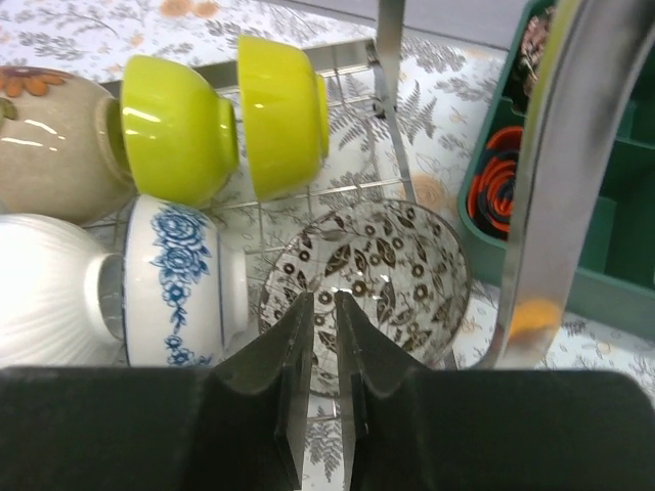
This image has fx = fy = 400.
depth to the surface at column 439, row 201:
14 inches.
the surface at column 76, row 118 camera distance:
10 inches.
the surface at column 28, row 206 camera depth:
10 inches.
estimated depth of the surface at column 278, row 43:
10 inches.
